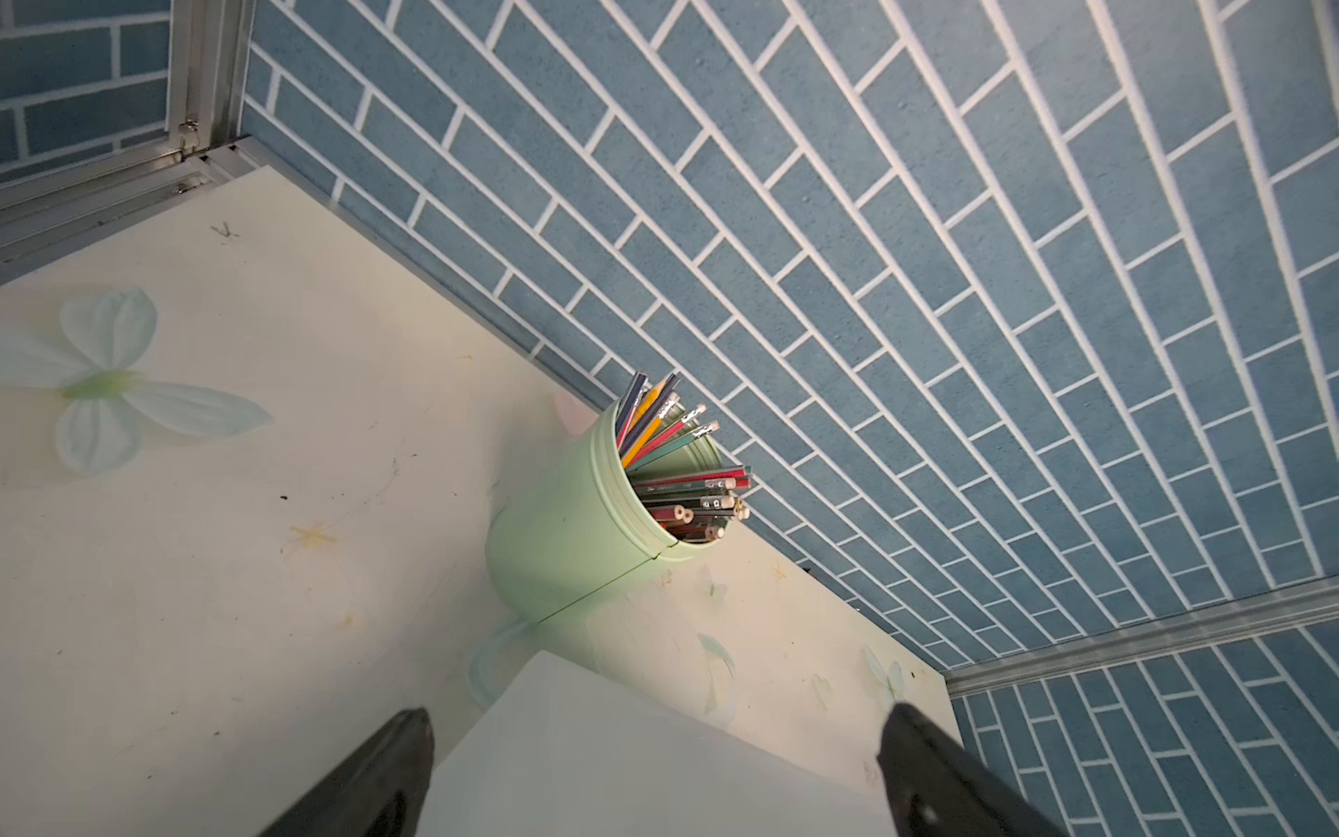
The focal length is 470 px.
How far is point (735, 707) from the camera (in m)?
0.452
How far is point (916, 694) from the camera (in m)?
0.722
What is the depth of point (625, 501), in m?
0.257
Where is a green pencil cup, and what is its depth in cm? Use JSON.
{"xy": [579, 542], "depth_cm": 28.4}
